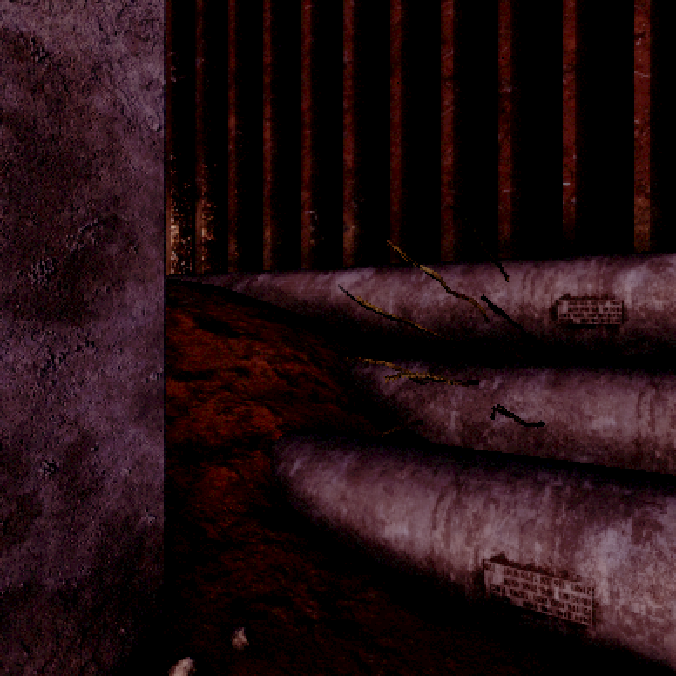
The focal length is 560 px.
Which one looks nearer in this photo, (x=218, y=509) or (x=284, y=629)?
(x=284, y=629)

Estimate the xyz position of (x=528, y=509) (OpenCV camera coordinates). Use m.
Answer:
(0.72, 0.64, 2.07)

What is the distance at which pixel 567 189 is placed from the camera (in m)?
4.00

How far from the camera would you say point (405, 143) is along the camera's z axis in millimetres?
4813

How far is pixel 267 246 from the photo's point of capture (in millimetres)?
5745

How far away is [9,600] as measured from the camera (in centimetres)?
160

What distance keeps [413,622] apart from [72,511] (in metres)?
1.25

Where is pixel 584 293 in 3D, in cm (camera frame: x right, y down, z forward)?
(154, -28, 331)

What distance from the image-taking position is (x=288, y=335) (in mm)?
4074

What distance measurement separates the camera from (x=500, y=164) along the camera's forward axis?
4292 mm

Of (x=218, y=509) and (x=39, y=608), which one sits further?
(x=218, y=509)

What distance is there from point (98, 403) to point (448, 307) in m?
2.59

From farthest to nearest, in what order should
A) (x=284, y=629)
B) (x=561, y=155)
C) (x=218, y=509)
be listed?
(x=561, y=155) → (x=218, y=509) → (x=284, y=629)

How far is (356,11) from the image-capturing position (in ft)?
16.5

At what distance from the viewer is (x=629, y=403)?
270 centimetres

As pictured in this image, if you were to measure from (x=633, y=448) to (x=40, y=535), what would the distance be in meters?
2.50

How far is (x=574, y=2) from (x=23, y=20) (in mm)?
3891

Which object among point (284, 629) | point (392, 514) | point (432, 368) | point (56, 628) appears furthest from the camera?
point (432, 368)

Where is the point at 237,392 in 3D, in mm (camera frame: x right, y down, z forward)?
(-565, 310, 3346)

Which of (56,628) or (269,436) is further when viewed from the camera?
(269,436)

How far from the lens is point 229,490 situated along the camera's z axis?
2.64 m

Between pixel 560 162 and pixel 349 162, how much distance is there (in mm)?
1937

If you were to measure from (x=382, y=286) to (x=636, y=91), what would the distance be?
2289 mm
